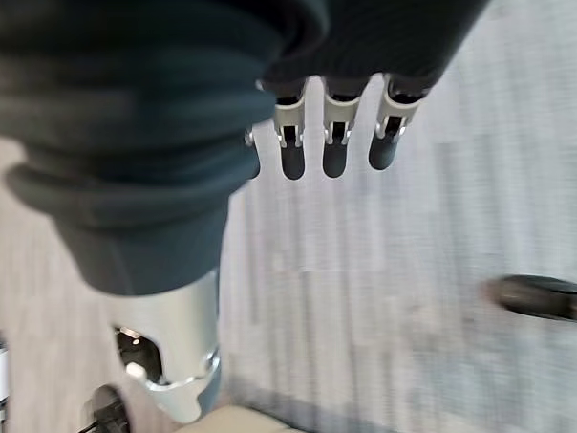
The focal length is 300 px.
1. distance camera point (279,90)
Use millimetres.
91 mm
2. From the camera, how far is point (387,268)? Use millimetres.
682 mm
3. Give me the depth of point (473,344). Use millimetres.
577 mm
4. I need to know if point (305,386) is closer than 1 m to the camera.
yep
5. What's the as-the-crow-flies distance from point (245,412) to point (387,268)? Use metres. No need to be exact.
0.53 m
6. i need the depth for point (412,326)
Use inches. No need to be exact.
25 in
